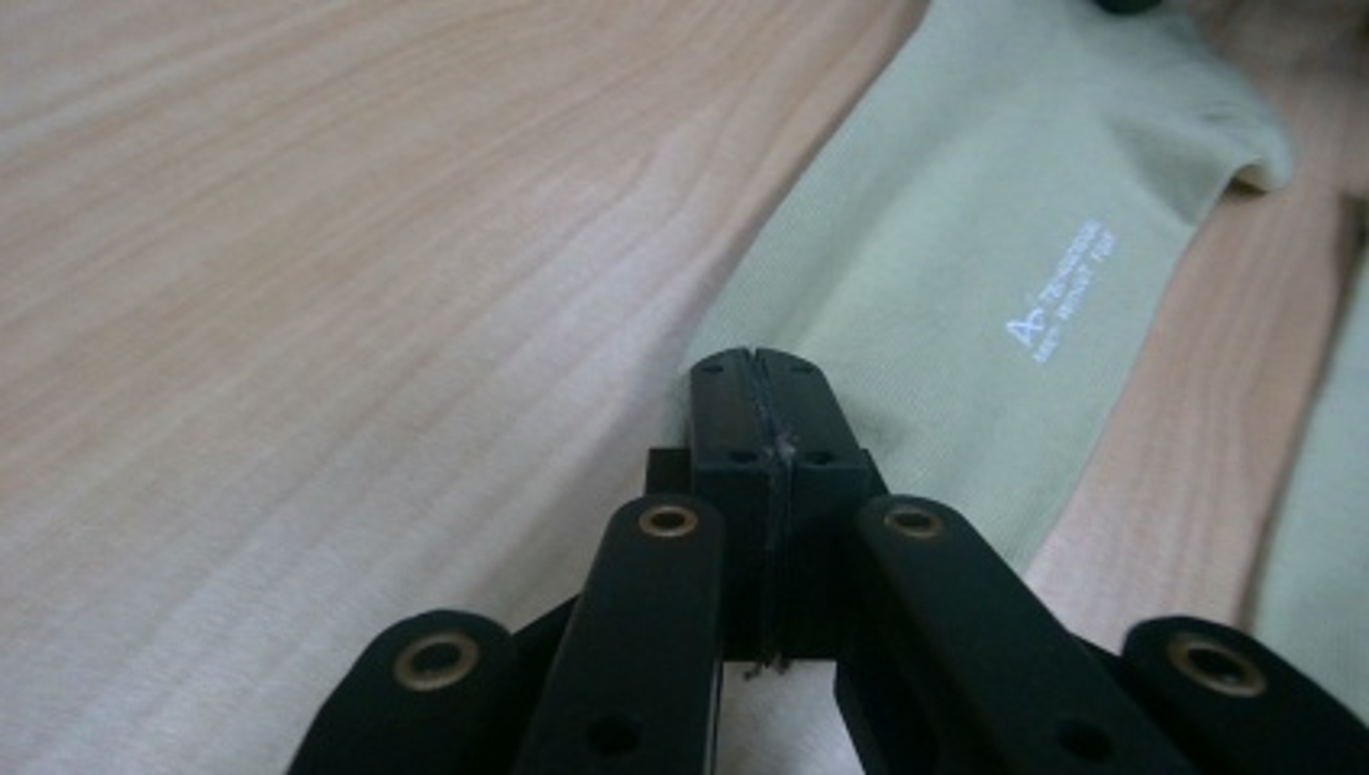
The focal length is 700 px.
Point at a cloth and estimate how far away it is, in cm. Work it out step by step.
Pixel: (976, 234)
Edges: (844, 125), (1143, 329)
Apparent span = √((1143 - 844)² + (329 - 125)²) = 362 px
Actual span ≈ 7.2 cm
Depth = focal length × actual span / apparent span = 700 × 7.2 / 362 = 13.9 cm
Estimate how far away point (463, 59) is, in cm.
14.7
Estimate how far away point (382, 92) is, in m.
0.14
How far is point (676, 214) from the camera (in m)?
0.14
